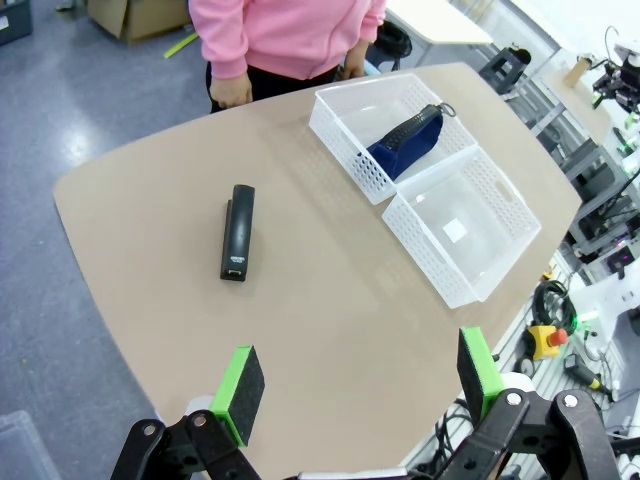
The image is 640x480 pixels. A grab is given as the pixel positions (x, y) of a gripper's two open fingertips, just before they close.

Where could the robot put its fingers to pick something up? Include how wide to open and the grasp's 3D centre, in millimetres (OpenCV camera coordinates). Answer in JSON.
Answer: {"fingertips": [[217, 231], [256, 236]], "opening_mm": 51, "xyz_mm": [-108, -14, 457]}

